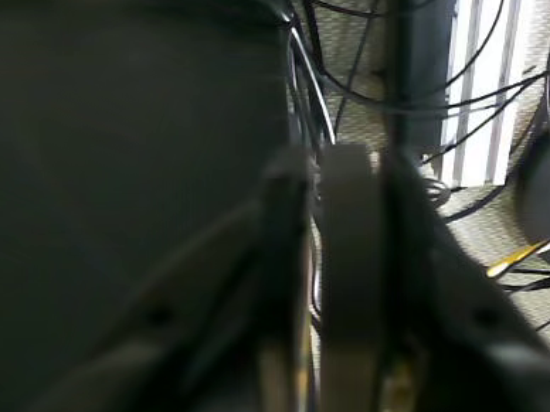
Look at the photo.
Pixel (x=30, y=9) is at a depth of 58.8 cm.
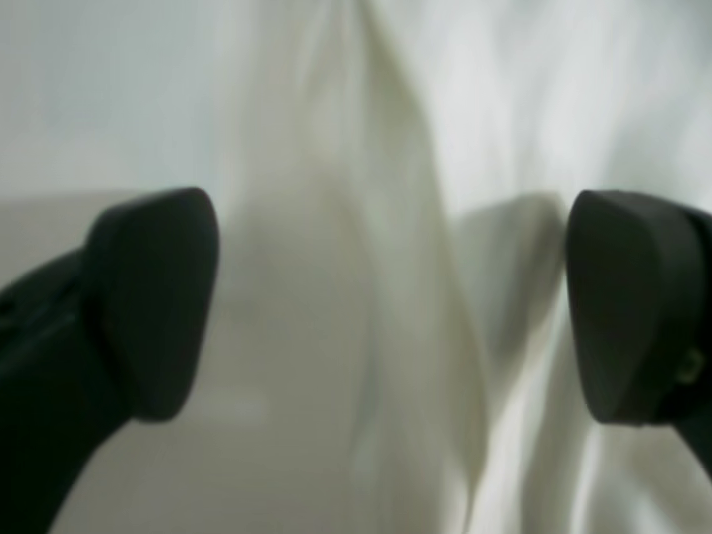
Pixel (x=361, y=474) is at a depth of 11.6 cm.
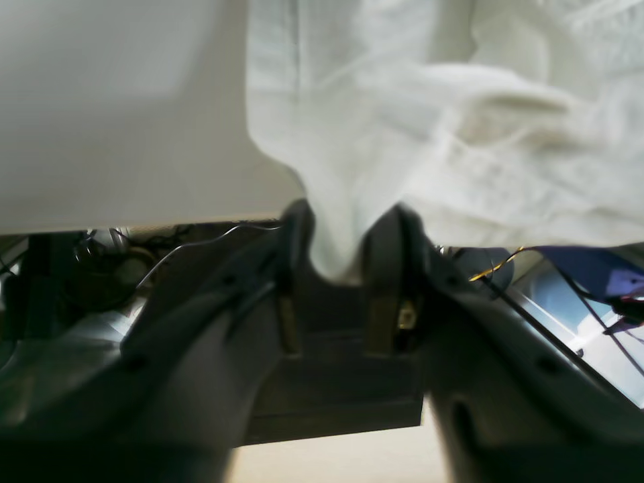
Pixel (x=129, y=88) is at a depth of 14.2 cm.
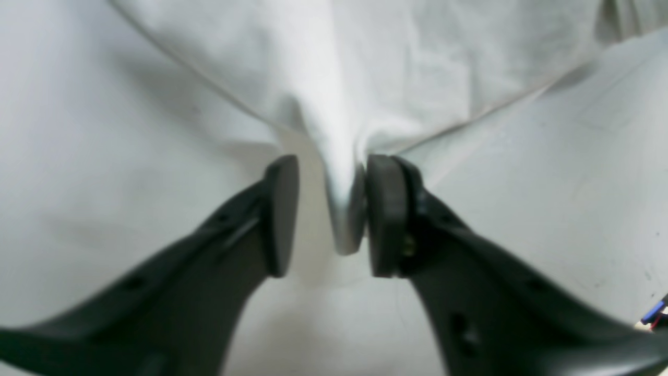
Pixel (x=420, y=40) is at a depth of 11.6 cm.
